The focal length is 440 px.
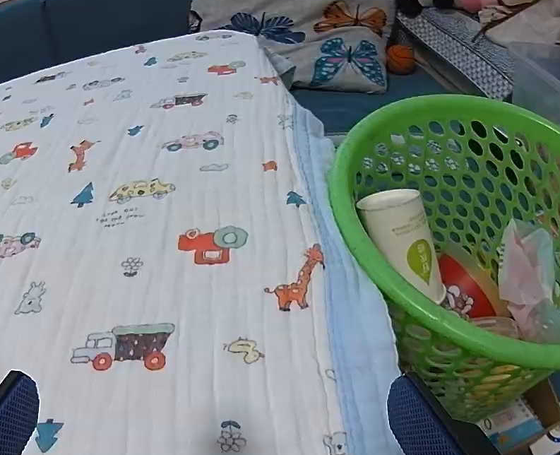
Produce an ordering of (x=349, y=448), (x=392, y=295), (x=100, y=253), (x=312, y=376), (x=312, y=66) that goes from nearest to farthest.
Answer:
(x=349, y=448) < (x=312, y=376) < (x=392, y=295) < (x=100, y=253) < (x=312, y=66)

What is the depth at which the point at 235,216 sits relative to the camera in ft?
0.94

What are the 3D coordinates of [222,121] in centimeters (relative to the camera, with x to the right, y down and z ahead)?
(-5.0, -9.5, 38.2)

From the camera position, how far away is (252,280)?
24.4 cm

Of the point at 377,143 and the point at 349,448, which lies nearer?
the point at 349,448

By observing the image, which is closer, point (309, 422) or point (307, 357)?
point (309, 422)

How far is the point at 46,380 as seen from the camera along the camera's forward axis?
19.7cm

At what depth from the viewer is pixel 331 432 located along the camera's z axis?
0.585 feet

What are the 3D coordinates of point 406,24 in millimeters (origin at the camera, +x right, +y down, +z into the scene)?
(399, -610, 1180)

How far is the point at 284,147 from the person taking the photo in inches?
13.39

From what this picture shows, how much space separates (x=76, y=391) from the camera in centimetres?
19.3

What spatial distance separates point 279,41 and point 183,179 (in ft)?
2.99

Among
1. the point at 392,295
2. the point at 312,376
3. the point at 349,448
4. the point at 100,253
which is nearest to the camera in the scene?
the point at 349,448

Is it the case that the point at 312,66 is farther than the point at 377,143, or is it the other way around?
the point at 312,66

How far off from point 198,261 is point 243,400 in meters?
0.10

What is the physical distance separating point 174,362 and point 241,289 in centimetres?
5.7

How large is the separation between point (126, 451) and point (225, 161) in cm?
22.7

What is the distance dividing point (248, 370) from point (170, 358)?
0.04m

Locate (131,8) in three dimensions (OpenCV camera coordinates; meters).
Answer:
(-0.423, -0.675, 1.146)

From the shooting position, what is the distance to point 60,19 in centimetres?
112.0

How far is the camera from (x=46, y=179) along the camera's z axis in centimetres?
33.6

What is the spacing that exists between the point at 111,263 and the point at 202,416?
121 millimetres

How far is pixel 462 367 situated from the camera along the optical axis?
0.24 m
